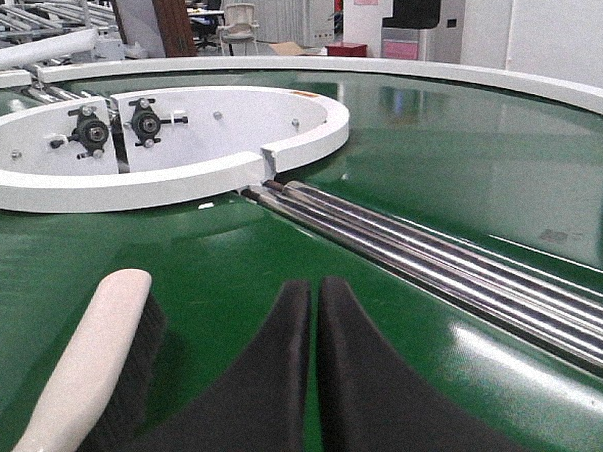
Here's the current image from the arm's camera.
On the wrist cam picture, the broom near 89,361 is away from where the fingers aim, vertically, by 4.6 in down.
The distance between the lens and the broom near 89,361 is 10.9 in.
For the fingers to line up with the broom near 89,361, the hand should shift 4.7 in to the left.
